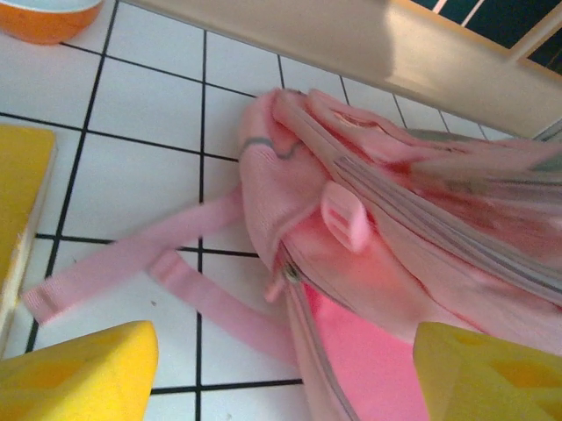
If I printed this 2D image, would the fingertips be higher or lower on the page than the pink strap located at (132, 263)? lower
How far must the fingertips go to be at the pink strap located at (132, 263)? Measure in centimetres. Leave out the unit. 19.1
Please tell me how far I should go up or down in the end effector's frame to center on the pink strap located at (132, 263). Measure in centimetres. 7.3 down
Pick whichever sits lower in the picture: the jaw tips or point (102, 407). point (102, 407)
